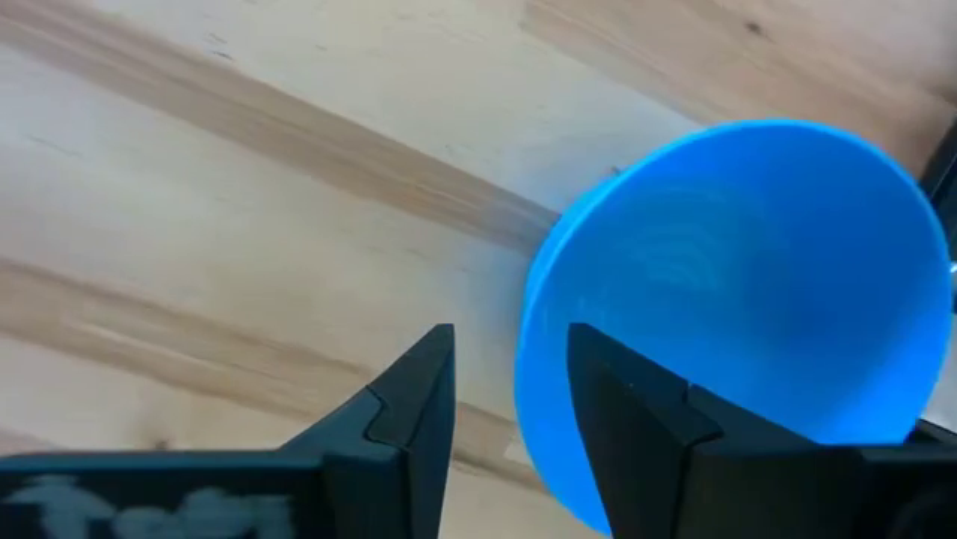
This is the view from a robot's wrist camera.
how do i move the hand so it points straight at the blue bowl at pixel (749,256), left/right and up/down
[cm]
7.9 cm to the right; 0.3 cm up.
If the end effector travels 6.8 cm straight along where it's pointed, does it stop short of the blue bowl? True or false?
False.
